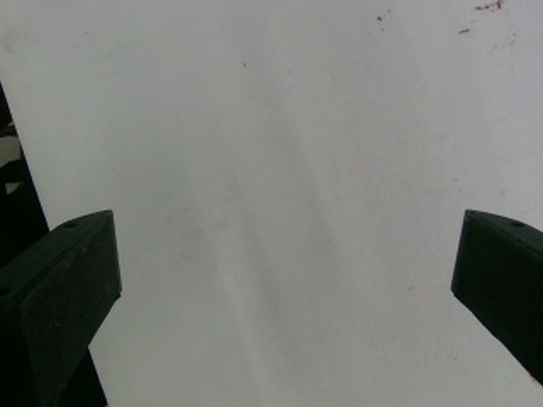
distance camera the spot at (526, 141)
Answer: The camera is 188 millimeters from the spot at (526, 141).
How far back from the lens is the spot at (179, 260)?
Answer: 184 millimeters or so.
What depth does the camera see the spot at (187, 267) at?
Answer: Close to 184 millimeters.
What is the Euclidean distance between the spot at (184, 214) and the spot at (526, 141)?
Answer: About 174 millimeters.
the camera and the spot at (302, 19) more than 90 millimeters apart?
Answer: yes
